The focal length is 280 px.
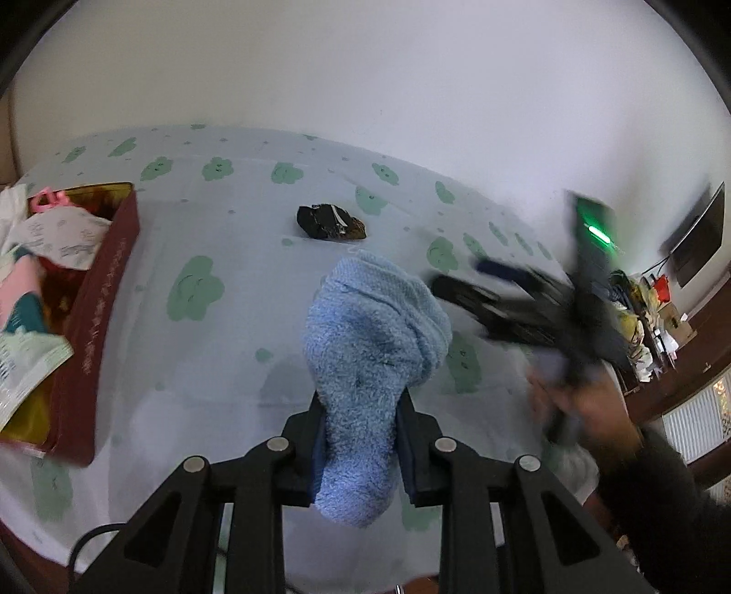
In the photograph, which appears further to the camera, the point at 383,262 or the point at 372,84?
the point at 372,84

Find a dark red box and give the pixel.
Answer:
[92,320]

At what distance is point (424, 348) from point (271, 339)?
0.125 metres

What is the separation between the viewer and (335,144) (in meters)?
0.448

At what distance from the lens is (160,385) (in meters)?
0.147

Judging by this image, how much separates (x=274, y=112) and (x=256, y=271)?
36.0 centimetres

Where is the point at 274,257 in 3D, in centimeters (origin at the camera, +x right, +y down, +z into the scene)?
(-7.9, -5.3, 24.8)

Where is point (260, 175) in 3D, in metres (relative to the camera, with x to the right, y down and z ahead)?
(-0.133, -0.186, 0.323)

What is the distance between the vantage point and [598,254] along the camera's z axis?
4.88 inches

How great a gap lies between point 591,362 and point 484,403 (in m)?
0.113

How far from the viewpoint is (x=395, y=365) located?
111mm

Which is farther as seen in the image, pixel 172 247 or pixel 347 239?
pixel 347 239

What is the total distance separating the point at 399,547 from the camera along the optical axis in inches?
5.38

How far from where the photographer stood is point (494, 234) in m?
0.477

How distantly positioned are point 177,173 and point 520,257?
0.586 metres

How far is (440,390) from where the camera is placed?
0.226 m

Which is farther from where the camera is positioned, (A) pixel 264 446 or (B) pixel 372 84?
(B) pixel 372 84

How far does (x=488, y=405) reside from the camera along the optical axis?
23.4 centimetres

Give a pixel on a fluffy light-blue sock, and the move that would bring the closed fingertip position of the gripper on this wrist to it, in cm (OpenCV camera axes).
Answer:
(370, 347), offset (0.4, -2.2, -1.9)
